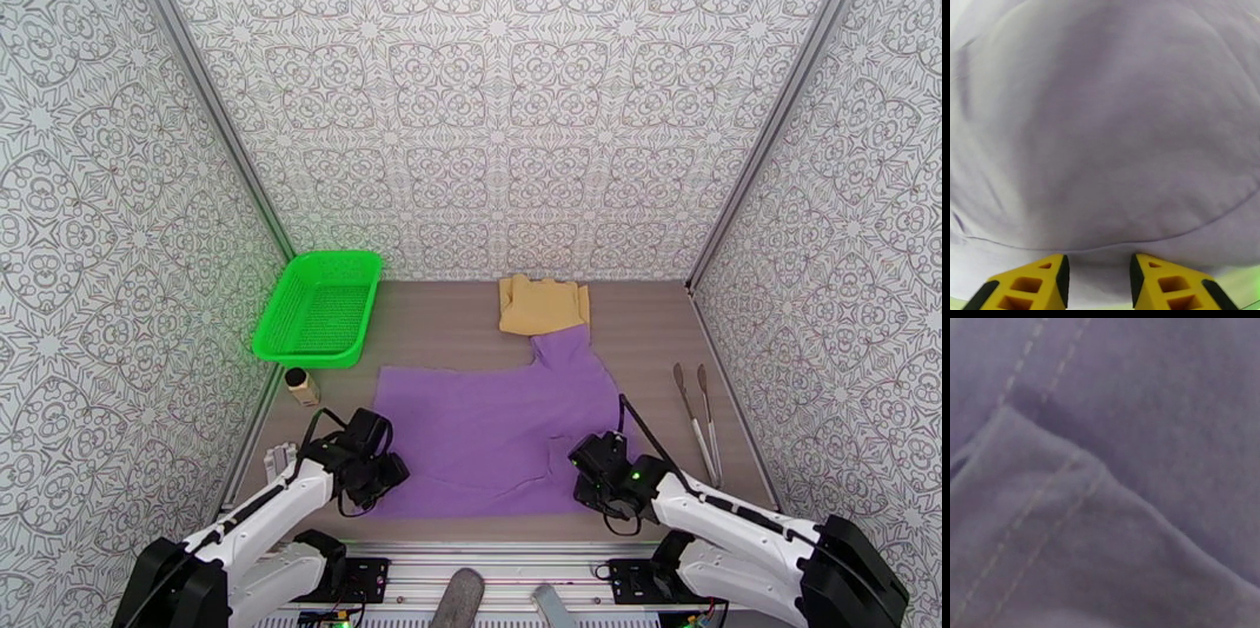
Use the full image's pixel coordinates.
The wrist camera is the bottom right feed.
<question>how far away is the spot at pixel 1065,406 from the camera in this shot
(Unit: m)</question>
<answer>0.070 m</answer>
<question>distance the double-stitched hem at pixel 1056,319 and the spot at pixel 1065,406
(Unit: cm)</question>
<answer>1.5 cm</answer>
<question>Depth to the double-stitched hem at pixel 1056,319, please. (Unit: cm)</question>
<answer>6.4 cm</answer>
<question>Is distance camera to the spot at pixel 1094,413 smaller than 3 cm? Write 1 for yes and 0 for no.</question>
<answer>0</answer>
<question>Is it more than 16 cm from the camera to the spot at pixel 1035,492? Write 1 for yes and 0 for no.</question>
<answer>0</answer>
